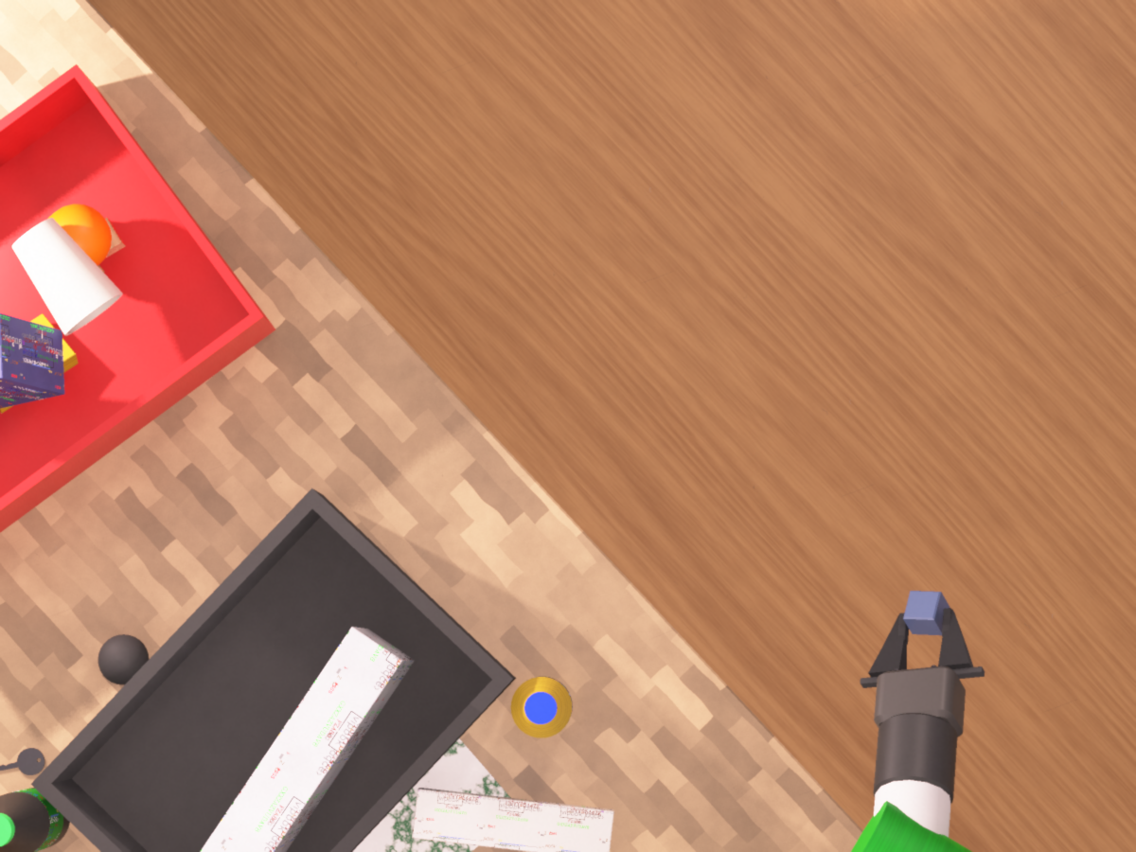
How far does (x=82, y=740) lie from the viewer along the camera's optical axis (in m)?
2.955

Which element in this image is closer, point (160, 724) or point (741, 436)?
point (160, 724)

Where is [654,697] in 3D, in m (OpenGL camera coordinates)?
(0.084, -0.263, -3.074)

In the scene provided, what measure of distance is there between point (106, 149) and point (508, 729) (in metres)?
0.693

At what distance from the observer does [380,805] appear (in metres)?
2.949

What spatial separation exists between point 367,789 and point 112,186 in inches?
25.29

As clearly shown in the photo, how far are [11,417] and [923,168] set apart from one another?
129.6 cm

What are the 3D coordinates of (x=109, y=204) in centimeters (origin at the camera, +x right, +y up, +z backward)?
(-45.0, 21.8, -311.0)

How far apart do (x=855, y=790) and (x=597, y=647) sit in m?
0.848

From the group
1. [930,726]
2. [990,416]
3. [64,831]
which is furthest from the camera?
[990,416]

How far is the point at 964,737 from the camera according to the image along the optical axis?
3.834 meters

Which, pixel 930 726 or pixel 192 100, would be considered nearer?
pixel 930 726

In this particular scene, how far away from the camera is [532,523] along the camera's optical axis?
10.128ft

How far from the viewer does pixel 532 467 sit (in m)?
3.862

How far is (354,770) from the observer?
3068 mm

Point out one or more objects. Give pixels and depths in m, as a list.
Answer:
- box (510, 823): 3.028 m
- bottle (541, 707): 2.942 m

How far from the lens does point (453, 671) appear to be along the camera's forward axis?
3.074m

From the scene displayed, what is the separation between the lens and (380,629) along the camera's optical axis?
10.097ft
